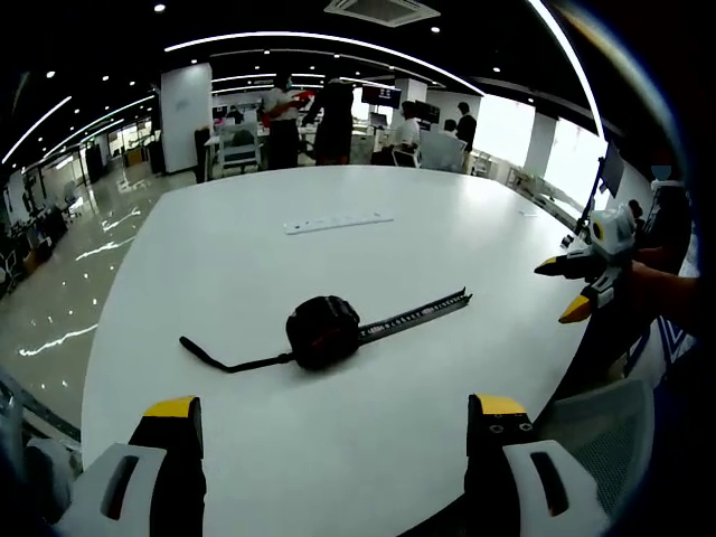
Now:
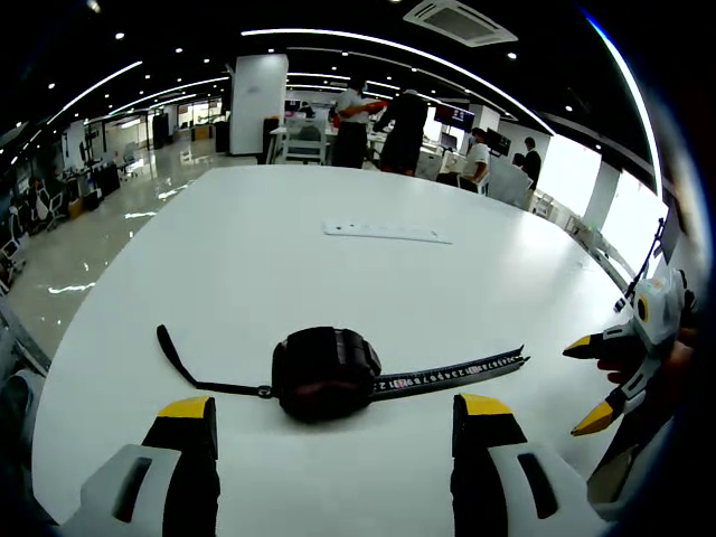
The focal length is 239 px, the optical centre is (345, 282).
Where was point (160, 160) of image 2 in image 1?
[99, 194]
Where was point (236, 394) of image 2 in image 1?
[260, 367]
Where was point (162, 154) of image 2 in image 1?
[100, 187]
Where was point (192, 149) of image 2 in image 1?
[128, 175]
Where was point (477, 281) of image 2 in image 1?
[419, 246]
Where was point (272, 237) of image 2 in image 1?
[245, 246]
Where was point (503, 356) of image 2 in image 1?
[450, 297]
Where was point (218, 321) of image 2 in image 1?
[227, 320]
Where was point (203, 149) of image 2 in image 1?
[138, 173]
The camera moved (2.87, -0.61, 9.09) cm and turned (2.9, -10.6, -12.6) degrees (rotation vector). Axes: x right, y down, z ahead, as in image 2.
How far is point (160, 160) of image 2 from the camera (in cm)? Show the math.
Same point in image 1: (99, 194)
Lens distortion: too large to triangulate
Depth ~ 358.9 cm
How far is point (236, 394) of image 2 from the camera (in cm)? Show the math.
Same point in image 1: (260, 367)
Lens distortion: too large to triangulate
Depth ~ 19.3 cm
